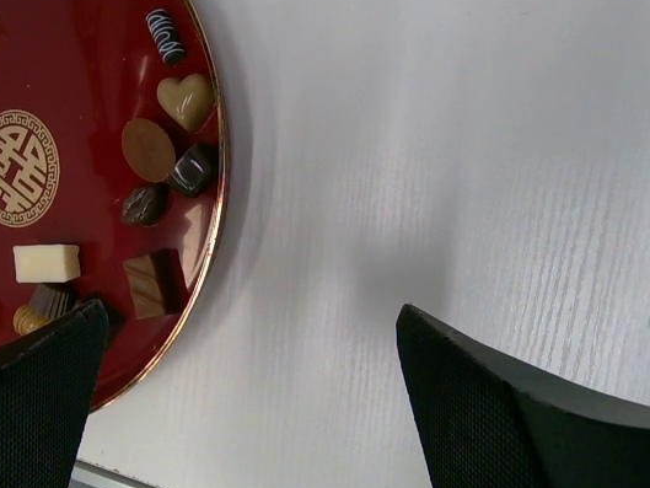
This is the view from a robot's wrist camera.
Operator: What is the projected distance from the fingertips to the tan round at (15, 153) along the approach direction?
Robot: 150 millimetres
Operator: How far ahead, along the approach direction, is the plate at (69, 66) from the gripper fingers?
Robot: 172 millimetres
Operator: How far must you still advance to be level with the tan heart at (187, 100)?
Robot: 127 millimetres
